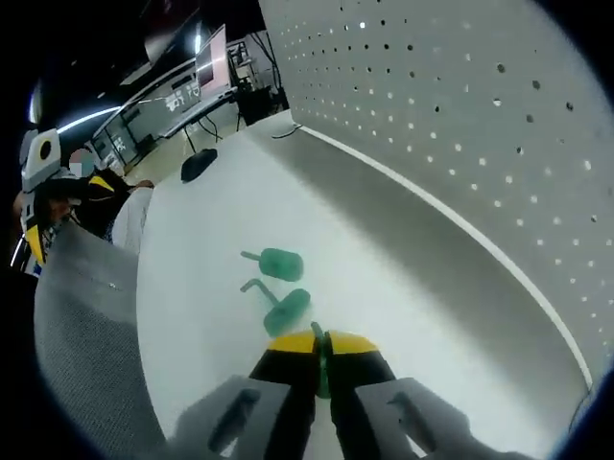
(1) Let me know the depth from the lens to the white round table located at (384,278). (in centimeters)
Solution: Approx. 16 centimeters
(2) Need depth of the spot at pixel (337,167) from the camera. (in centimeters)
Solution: Approx. 26 centimeters
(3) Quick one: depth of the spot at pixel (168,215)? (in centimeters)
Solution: Approx. 29 centimeters
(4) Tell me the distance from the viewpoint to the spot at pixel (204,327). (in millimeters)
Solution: Approx. 153 millimeters
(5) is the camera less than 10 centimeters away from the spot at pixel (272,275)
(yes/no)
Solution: No
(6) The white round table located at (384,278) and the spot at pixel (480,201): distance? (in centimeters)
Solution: Approx. 11 centimeters
